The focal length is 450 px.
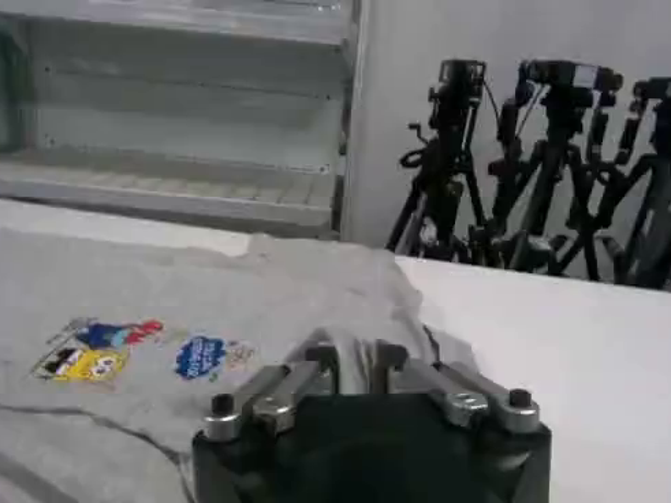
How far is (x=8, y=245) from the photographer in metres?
0.505

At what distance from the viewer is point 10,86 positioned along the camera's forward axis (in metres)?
1.259

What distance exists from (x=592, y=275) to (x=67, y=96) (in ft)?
5.030

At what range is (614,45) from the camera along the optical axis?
4.505ft

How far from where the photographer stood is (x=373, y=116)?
1416 mm

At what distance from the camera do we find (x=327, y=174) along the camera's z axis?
1.291 m

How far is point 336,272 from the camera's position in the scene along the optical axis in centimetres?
51.3

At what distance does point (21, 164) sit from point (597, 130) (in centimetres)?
145.1

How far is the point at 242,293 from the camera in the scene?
45.1cm

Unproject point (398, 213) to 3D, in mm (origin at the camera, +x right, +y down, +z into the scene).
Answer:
(207, -123, 1490)

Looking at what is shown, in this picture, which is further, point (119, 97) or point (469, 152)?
point (119, 97)

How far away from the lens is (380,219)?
150.4 centimetres

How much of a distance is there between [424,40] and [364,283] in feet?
3.703

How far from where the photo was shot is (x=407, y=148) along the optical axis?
1.439m

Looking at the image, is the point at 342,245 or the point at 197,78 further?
the point at 197,78

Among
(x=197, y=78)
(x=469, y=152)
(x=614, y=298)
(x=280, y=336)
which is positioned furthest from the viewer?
(x=197, y=78)

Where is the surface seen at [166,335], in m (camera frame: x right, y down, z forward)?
(-0.138, 0.068, 0.369)

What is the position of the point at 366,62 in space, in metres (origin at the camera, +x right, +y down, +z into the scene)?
(0.095, -0.571, 1.373)

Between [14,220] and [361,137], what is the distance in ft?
3.321

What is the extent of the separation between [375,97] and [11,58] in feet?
3.319

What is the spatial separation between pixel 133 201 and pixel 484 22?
1.121 meters

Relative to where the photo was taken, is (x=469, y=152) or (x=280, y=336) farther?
(x=469, y=152)

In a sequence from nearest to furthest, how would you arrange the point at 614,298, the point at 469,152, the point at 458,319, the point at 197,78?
the point at 458,319 → the point at 614,298 → the point at 469,152 → the point at 197,78
